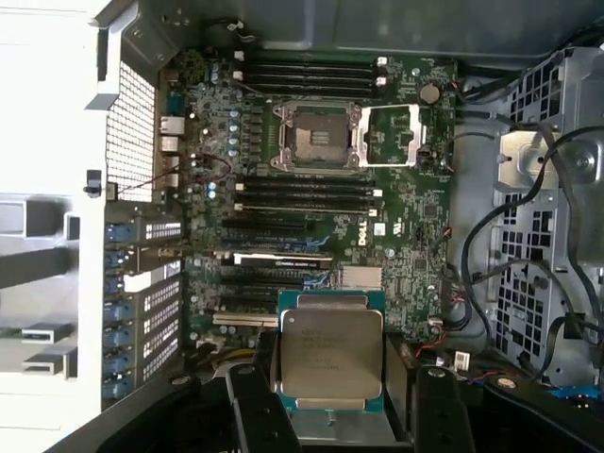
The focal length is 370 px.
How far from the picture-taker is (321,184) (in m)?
0.400

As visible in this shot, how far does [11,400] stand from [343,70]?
54.0 cm

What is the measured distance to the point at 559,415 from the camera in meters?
0.089

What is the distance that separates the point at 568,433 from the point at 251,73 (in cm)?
39.1

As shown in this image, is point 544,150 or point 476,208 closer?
point 544,150

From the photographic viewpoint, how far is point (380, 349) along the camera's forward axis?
6.18 inches

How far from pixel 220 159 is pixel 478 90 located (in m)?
0.294

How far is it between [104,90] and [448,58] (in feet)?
1.105

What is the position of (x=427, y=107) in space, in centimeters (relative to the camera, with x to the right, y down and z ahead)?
(13.4, -13.3, 39.9)

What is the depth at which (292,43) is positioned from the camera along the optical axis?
386 mm

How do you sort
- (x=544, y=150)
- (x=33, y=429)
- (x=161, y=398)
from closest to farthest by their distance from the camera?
(x=161, y=398), (x=544, y=150), (x=33, y=429)

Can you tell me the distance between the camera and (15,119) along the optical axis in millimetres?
421

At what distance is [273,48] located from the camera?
39.4 centimetres

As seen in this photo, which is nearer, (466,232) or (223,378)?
(223,378)

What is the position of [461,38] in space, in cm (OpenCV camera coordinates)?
(15.5, -18.8, 35.9)

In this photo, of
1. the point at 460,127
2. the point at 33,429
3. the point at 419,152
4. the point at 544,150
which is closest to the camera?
the point at 544,150

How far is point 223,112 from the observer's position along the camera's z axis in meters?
0.398

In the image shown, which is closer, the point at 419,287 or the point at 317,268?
the point at 317,268

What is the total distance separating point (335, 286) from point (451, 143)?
19.8cm

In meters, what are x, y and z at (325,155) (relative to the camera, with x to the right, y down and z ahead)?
(0.024, -0.081, 0.397)

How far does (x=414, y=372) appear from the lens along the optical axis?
120 mm

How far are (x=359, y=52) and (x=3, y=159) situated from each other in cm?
41.8

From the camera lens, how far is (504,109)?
41.5 cm
